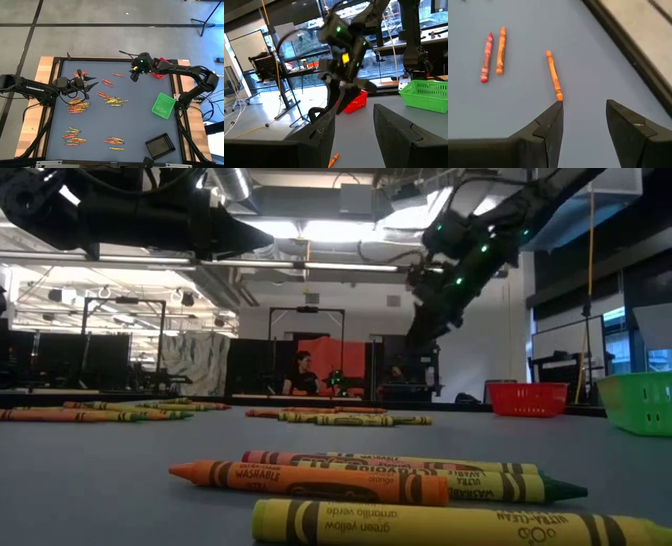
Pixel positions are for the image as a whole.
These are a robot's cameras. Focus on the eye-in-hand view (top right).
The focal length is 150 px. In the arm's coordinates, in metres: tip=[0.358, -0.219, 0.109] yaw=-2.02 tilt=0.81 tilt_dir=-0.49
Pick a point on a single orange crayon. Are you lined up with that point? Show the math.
Single orange crayon: at (554, 77)
Where the gripper would land if it went straight down: (573, 132)
Error right in the image ≈ -0.030 m
Error up in the image ≈ 0.079 m
Image right, in the arm's axes = (cos(yaw), sin(yaw)) = (cos(-2.02), sin(-2.02)) = (-0.434, -0.901)
Image up, in the arm's axes = (-sin(yaw), cos(yaw)) = (0.901, -0.434)
Move = error right * image right + error up * image up = -0.030 * (-0.434, -0.901) + 0.079 * (0.901, -0.434) = (0.084, -0.007) m
New position = tip + move = (0.358, -0.219) + (0.084, -0.007) = (0.442, -0.226) m
Distance to move = sqrt(0.084^2 + (-0.007)^2) = 0.084 m
Lined up (within 0.02 m)? 0.084 >= 0.02, so no
